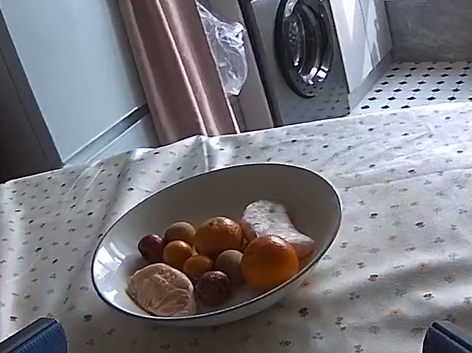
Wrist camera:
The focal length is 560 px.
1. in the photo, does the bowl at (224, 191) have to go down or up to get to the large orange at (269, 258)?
down
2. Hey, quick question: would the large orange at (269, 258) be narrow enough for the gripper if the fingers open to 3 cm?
nope
